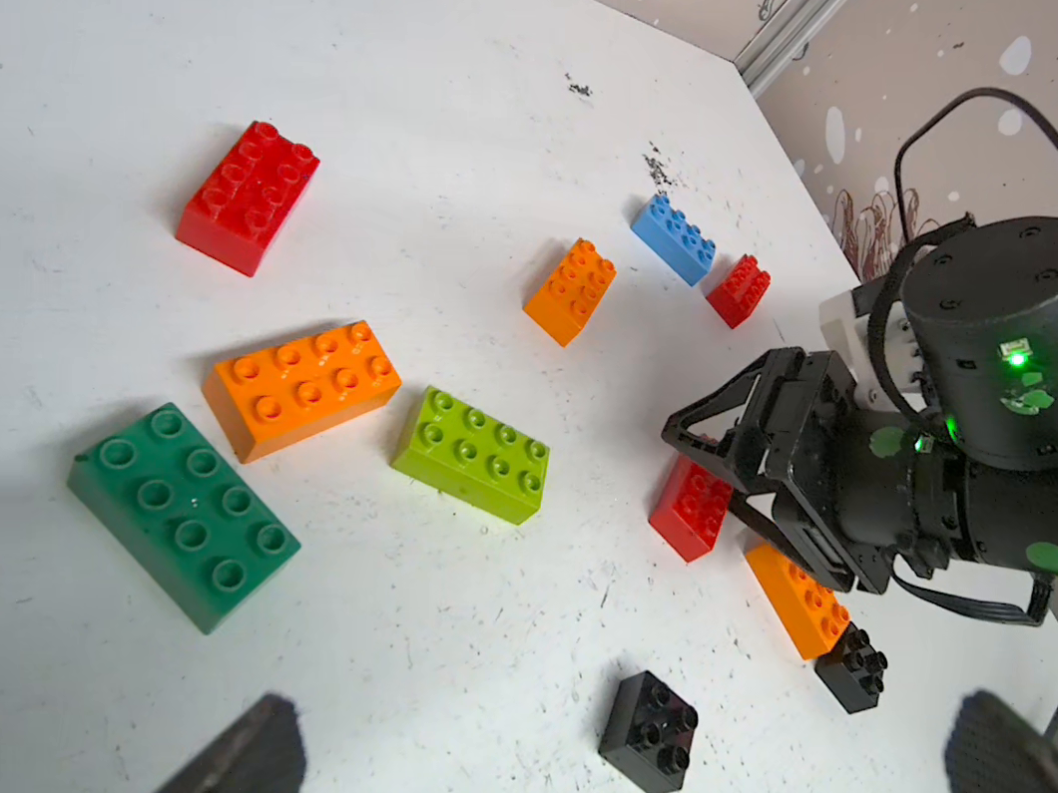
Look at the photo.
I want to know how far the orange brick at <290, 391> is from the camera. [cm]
25.2cm.

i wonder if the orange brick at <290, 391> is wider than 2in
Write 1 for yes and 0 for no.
0

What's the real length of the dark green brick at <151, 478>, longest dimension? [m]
0.062m.

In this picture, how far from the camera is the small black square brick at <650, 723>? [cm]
27.4cm.

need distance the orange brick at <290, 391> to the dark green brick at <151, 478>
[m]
0.053m.

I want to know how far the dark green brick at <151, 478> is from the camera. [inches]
8.3in.

